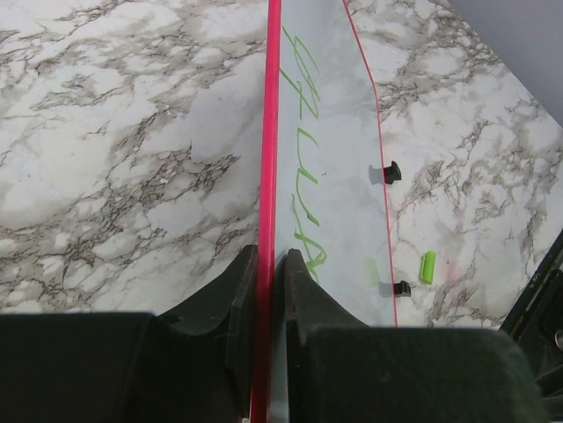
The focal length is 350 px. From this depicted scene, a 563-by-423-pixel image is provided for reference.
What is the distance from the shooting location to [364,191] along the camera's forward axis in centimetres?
31.9

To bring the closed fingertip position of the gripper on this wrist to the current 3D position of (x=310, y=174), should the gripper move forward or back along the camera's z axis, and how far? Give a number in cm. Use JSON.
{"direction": "forward", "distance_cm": 4.1}

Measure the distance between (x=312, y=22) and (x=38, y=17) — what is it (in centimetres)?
34.8

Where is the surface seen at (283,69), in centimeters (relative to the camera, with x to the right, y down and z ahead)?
(0.0, -7.4, 17.3)

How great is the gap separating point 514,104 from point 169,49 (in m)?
0.58

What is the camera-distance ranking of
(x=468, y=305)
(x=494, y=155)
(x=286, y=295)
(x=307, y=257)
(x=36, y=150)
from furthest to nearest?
(x=494, y=155)
(x=468, y=305)
(x=36, y=150)
(x=307, y=257)
(x=286, y=295)

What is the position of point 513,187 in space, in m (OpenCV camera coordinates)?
(0.363, -0.045, 0.539)

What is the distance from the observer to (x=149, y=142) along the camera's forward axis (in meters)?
0.38

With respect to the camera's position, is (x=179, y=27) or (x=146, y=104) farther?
(x=179, y=27)

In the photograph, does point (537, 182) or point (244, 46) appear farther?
point (537, 182)

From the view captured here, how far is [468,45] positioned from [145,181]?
0.62 metres

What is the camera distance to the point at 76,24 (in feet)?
1.31

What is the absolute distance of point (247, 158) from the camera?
410 mm

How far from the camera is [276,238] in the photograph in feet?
0.46

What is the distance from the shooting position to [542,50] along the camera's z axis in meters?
0.61

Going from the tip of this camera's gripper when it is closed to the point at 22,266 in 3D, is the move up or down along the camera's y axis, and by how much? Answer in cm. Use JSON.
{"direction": "down", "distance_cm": 2.7}

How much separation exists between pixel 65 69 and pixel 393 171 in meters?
0.40

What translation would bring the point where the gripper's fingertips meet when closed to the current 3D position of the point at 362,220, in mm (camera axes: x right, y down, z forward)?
(75, -14, 149)

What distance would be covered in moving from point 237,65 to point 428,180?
30.7cm

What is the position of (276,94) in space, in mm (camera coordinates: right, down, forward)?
(-3, -56, 160)

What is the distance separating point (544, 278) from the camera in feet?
1.64

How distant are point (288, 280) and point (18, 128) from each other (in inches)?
14.83

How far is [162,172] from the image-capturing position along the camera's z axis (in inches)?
14.74

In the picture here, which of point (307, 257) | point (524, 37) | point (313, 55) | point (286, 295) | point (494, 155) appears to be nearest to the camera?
point (286, 295)

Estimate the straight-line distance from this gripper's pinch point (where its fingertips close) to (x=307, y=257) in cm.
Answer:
2.8

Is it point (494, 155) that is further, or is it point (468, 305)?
point (494, 155)

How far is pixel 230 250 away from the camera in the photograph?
0.37m
